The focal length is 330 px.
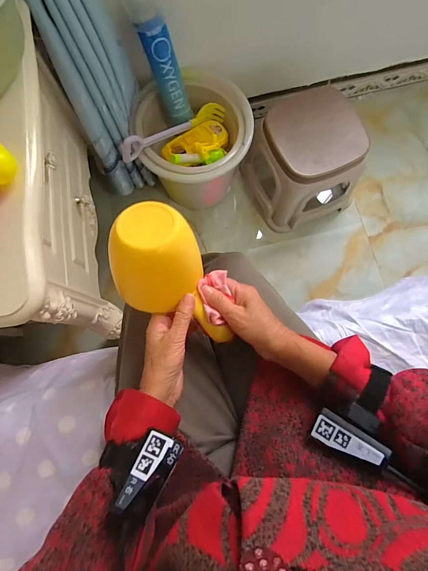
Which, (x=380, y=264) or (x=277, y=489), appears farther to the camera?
(x=380, y=264)

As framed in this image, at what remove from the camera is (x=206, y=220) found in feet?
3.332

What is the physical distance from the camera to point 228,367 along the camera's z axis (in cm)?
43.9

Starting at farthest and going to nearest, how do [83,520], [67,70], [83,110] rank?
[83,110], [67,70], [83,520]

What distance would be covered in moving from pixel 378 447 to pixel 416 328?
0.845ft

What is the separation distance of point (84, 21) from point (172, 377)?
0.614 m

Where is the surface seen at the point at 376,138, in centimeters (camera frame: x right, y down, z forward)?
(56.6, -51.2, 113.2)

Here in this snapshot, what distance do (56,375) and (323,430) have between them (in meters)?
0.416

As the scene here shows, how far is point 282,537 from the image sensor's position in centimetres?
20.7

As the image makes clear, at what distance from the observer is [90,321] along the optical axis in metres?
0.672

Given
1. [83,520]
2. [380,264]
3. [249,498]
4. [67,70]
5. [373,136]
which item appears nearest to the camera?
[249,498]

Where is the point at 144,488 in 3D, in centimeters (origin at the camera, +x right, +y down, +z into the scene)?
(-5.7, 16.7, 26.7)

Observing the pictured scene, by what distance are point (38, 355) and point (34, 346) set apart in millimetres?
29

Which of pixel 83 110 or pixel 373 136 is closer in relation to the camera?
pixel 83 110

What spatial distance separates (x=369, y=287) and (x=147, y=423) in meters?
0.869

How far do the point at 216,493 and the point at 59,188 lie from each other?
588 millimetres

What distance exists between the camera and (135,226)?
12.94 inches

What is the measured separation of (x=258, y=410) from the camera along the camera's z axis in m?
0.361

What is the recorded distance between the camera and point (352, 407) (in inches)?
12.19

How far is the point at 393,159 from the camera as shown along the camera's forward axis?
1.118 meters

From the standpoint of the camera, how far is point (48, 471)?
0.427 meters

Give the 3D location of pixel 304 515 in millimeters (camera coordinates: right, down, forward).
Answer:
(62, 156, 221)
